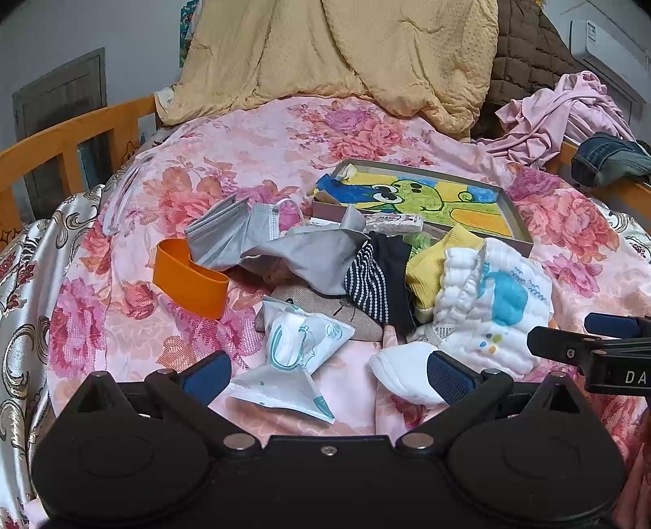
Comparing the grey cloth at (312, 252) with the floral bedspread at (252, 138), the object at greater depth is the floral bedspread.
Comparing the dark dotted sock at (378, 281) with the yellow quilt at (338, 53), the object at greater depth is the yellow quilt.
Comparing the yellow sock at (439, 260) with the spot at (400, 79), the object at greater depth is the spot at (400, 79).
Comparing the orange plastic cup at (191, 277) with the spot at (310, 64), the object at greater depth is the spot at (310, 64).
Comparing the spot at (74, 243) with the spot at (489, 409), the object at greater depth is the spot at (74, 243).
Comparing the spot at (176, 174) with the spot at (198, 140), the object at greater depth is the spot at (198, 140).
